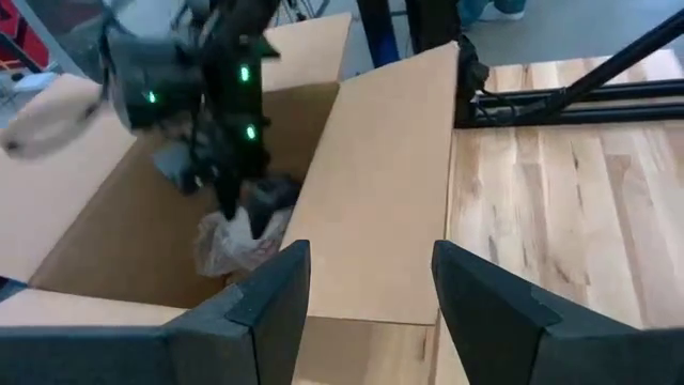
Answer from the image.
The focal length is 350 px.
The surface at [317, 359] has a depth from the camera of 47 cm.
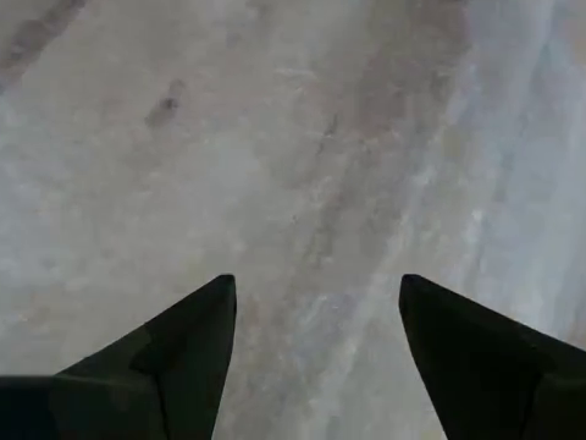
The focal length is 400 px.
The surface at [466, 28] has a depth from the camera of 26 cm.
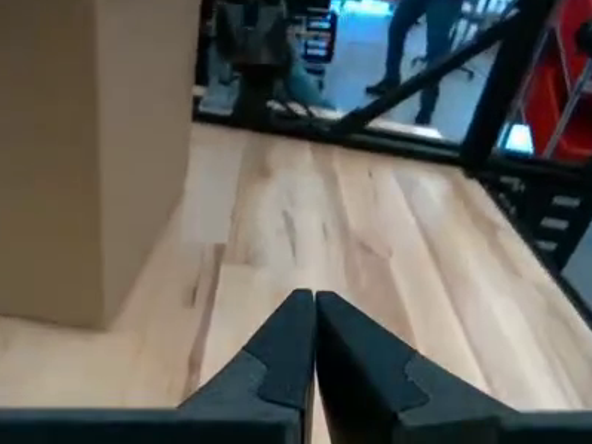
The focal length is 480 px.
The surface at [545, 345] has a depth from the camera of 43 cm.
